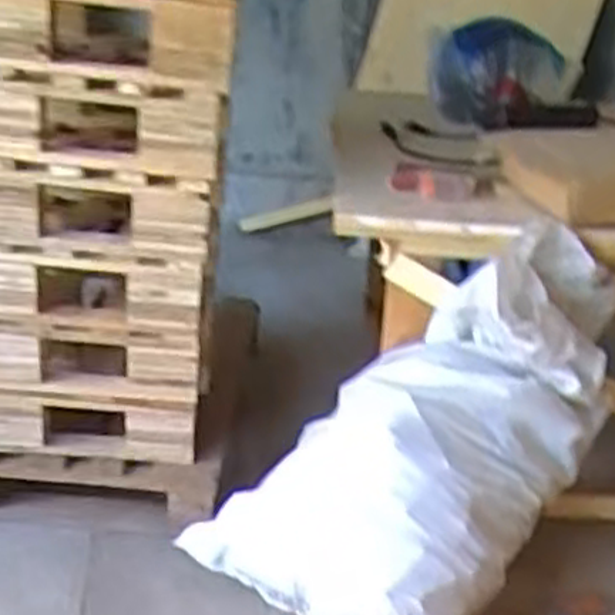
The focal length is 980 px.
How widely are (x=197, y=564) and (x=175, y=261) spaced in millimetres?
522

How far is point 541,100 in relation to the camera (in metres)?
2.86

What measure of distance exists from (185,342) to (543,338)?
64.3cm

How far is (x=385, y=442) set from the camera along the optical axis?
1533 millimetres

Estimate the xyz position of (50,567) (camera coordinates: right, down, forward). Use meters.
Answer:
(-0.439, 0.444, 1.660)

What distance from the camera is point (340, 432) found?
1590mm

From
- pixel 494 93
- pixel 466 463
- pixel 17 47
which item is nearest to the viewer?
pixel 466 463

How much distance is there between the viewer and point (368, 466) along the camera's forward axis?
1508 mm

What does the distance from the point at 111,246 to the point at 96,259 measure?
3.6cm

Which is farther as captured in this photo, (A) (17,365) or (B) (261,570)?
(A) (17,365)

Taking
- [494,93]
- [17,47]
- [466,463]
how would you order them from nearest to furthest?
[466,463]
[17,47]
[494,93]

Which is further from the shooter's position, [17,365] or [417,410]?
[17,365]

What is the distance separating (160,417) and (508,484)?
0.67m

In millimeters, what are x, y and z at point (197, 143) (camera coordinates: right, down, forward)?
(-196, -292, 1794)

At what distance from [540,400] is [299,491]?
44.1 centimetres

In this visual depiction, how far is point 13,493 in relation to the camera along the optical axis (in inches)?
71.93

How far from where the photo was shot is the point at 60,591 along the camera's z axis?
5.306 ft

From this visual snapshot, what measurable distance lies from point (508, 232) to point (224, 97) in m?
0.57

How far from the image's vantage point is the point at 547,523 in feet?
6.14

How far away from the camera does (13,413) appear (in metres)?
1.80

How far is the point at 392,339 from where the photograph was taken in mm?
1817

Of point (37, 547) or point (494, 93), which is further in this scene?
point (494, 93)

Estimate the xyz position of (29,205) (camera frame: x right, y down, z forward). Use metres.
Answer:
(-0.469, -0.169, 1.694)
